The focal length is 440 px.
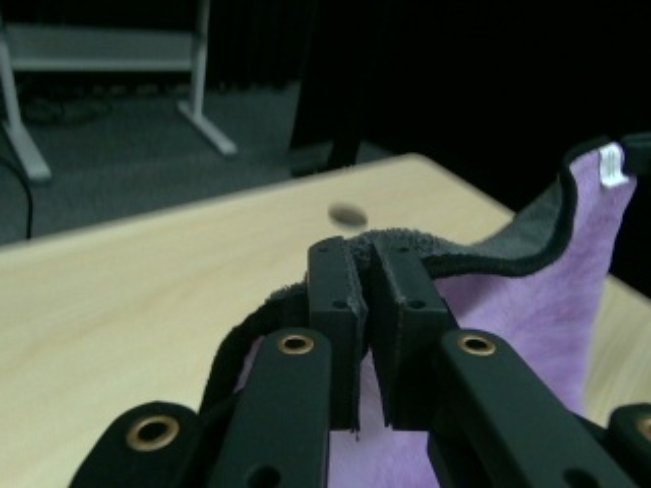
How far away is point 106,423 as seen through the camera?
274 millimetres

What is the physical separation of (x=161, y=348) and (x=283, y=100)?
2565 millimetres

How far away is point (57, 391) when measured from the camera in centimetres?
28.2

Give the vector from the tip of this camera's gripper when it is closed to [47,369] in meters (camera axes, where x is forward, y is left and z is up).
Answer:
(0.178, 0.195, -0.076)

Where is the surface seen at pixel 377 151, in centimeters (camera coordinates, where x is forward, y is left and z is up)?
(155.7, -18.2, 32.6)

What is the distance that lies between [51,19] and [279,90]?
1324 millimetres

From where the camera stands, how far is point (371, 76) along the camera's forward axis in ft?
4.43

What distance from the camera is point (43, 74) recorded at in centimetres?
199.9

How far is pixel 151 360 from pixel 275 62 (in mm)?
2726

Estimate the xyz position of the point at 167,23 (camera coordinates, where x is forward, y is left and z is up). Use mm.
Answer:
(2106, 760, 1065)

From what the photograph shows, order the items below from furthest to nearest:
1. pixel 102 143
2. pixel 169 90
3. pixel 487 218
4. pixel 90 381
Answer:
pixel 169 90 > pixel 102 143 > pixel 487 218 > pixel 90 381

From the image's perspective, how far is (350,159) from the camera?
4.958 feet

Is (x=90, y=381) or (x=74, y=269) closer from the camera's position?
(x=90, y=381)

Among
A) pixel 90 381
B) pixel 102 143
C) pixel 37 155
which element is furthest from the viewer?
pixel 102 143

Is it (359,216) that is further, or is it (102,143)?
(102,143)

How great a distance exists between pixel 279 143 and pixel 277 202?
1.79 m

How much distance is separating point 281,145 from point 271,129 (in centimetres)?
18.2

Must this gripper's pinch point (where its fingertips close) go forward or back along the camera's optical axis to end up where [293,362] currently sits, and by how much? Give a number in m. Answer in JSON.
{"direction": "back", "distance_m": 0.049}

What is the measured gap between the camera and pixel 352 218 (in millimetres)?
526

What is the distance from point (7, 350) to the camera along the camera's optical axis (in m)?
0.29

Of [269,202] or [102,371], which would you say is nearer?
[102,371]

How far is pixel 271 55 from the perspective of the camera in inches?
106.22

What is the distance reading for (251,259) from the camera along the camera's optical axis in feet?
1.40

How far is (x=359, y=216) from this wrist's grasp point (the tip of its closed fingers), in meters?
0.42

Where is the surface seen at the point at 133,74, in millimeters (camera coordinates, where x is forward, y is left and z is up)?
(2262, 996, 880)

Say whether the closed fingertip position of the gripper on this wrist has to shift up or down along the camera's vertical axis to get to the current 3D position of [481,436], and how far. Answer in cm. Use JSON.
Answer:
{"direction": "down", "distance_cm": 1.7}

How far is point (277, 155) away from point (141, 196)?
71.4 cm
